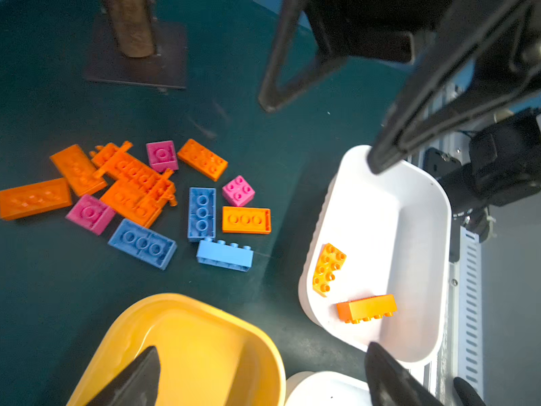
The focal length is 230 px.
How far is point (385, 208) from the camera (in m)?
0.362
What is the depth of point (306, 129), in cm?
39.0
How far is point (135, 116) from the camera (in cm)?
33.2
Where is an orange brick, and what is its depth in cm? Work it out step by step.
Location: (45, 196)
Edges: (30, 184), (36, 213)
Apparent span = √((36 − 30)² + (213 − 184)²) = 30 px
True span ≈ 3.6 cm
Distance from the camera = focal length × true span / apparent span = 230 × 3.6 / 30 = 27.6 cm
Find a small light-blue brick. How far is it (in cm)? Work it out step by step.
Location: (201, 195)
Edges: (188, 214), (215, 214)
Apparent span = 215 − 188 = 27 px
True span ≈ 3.3 cm
Distance from the camera = focal length × true span / apparent span = 230 × 3.3 / 27 = 28.1 cm
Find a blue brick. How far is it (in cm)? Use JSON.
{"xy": [133, 239], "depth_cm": 27.0}
